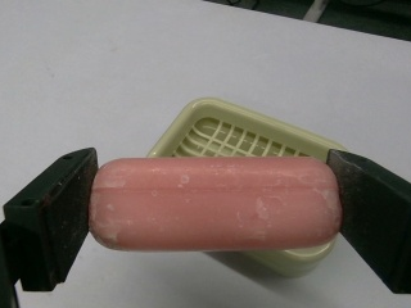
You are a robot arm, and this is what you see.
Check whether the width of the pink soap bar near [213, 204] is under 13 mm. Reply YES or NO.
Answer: NO
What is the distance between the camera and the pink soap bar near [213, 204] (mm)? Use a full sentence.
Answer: The pink soap bar near [213, 204] appears at a camera distance of 81 mm.
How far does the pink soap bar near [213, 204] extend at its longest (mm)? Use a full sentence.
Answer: The longest side of the pink soap bar near [213, 204] is approximately 75 mm.
